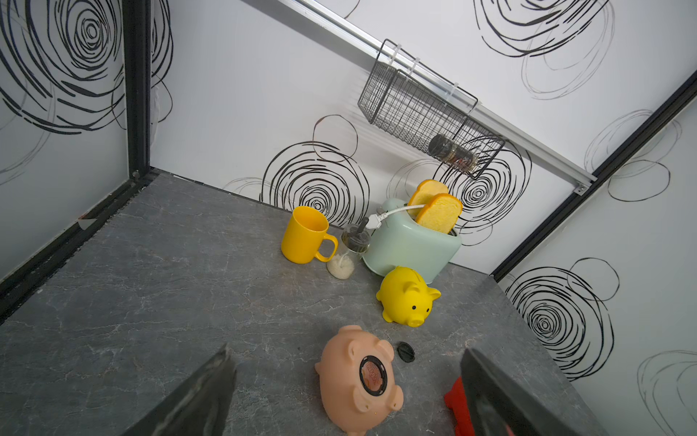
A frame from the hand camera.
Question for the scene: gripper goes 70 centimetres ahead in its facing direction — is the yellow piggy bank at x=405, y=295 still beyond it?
No
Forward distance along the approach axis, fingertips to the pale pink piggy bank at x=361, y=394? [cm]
11.4 centimetres
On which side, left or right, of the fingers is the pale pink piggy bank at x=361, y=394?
Right
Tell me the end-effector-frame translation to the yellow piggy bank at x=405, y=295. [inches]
4.6 inches to the right, 10.2 inches down, 12.2 inches forward
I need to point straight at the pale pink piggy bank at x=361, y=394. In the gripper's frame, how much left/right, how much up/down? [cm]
1.9 centimetres to the right, 22.4 centimetres down
